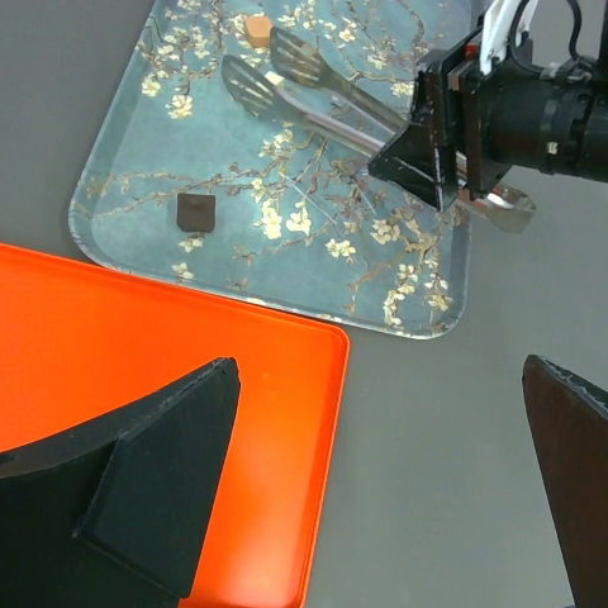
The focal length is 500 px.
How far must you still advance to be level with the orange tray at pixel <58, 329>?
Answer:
Close to 4.6 inches.
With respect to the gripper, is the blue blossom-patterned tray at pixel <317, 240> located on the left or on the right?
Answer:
Left, judging by the image.
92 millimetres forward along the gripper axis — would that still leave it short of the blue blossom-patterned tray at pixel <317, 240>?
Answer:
Yes.
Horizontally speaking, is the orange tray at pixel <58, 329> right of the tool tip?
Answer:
No.
